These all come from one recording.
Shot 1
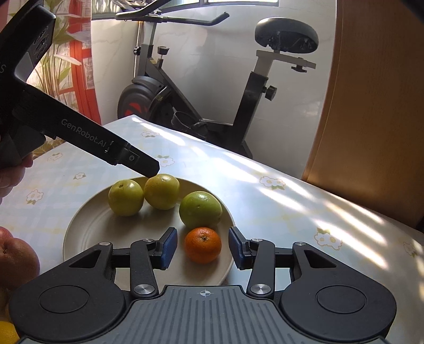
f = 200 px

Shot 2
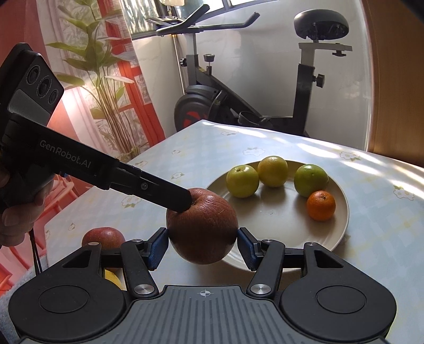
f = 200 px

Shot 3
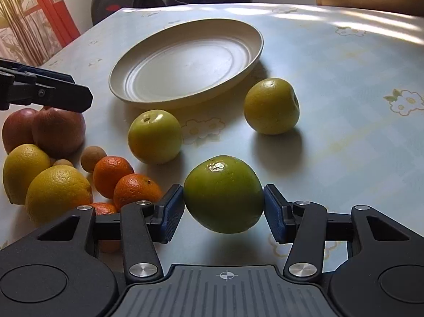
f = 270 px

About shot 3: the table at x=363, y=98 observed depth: 24 cm
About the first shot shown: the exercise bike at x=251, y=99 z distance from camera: 65 cm
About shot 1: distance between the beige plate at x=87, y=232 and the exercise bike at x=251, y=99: 66 cm
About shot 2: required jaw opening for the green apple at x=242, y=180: 5 cm
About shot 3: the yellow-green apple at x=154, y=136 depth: 21 cm
